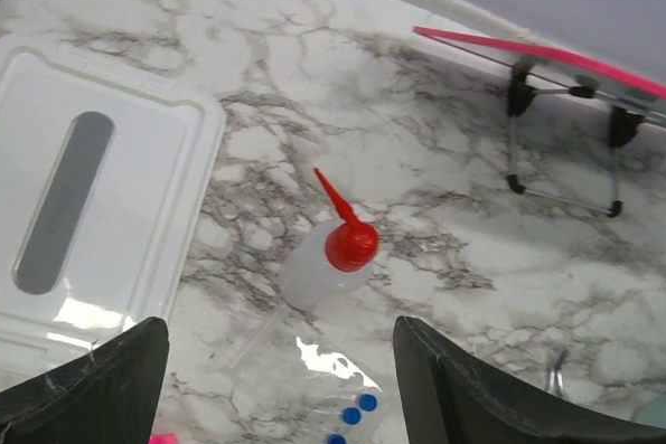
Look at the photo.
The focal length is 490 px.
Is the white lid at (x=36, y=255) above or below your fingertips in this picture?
The white lid at (x=36, y=255) appears above the fingertips in the picture.
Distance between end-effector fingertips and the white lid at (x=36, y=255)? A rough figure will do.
Roughly 32 cm.
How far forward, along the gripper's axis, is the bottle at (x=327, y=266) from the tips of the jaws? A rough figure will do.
The bottle at (x=327, y=266): 15 cm.
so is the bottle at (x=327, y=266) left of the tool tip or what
No
